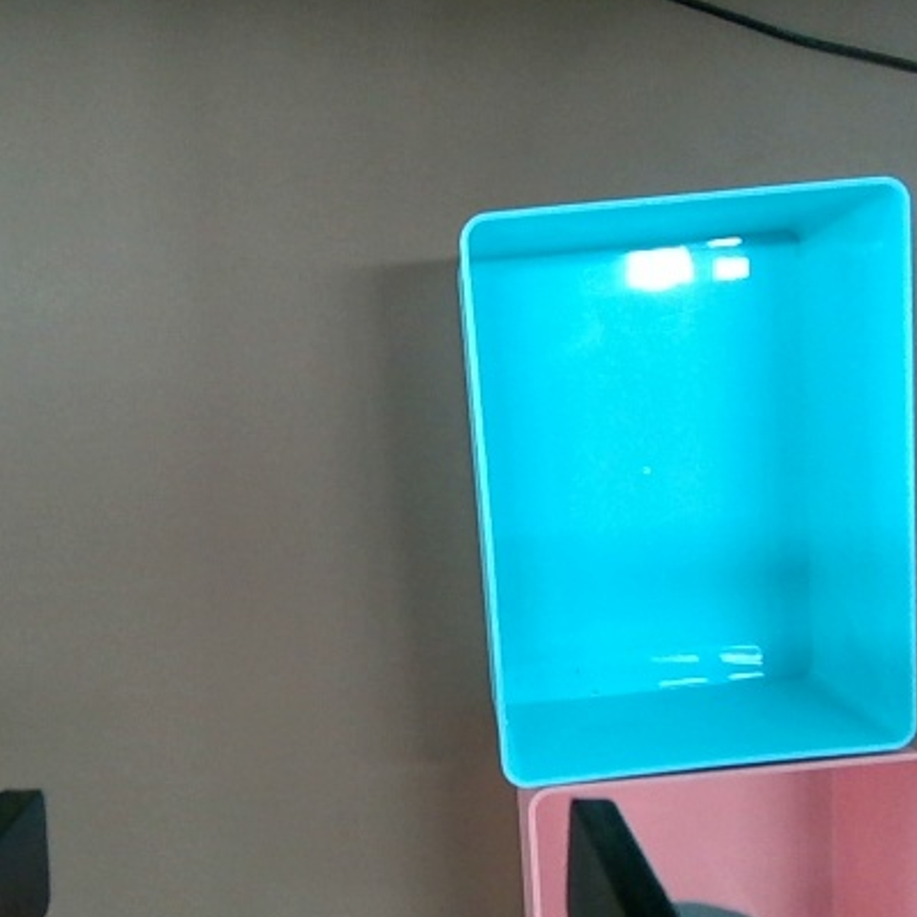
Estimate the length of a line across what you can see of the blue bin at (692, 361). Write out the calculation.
Real size ≈ 25.1 cm
Opposite edges: (480, 500), (912, 465)
Apparent size = √((912 - 480)² + (500 - 465)²) = 433 px
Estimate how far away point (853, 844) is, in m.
0.593
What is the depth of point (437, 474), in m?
0.590
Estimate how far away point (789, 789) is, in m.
0.610
